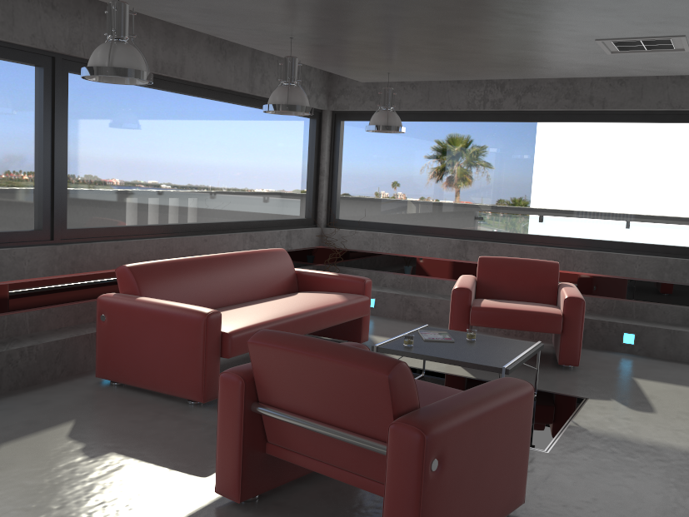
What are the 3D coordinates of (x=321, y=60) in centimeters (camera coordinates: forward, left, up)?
(660, 21, 177)

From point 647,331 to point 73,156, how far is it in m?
5.65

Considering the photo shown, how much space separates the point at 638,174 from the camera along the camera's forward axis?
26.0 ft

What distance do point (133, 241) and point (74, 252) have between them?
677 mm

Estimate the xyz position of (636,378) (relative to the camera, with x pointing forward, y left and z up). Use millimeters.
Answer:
(6544, -2542, -1048)

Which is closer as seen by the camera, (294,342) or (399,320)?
(294,342)

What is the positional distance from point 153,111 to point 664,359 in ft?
18.0

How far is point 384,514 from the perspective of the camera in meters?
2.96

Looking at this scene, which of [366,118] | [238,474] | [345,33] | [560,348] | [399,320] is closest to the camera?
[238,474]

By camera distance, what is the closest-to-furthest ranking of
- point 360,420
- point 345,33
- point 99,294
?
point 360,420
point 345,33
point 99,294

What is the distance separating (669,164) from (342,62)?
3645 millimetres

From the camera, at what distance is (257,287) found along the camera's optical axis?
265 inches

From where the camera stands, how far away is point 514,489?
3.53 m

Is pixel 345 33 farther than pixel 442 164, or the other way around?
pixel 442 164

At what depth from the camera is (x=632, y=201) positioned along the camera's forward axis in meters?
7.98

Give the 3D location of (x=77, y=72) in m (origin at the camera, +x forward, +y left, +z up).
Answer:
(5.89, 2.15, 1.50)

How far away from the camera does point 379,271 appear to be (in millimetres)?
9199

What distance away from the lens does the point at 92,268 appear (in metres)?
6.09

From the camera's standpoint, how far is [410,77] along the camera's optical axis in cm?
739

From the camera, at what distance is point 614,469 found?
4.34 meters

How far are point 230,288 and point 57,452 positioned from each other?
2.52 meters

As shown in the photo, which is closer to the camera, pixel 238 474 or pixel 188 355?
pixel 238 474

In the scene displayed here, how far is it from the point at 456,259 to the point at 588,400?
3212mm
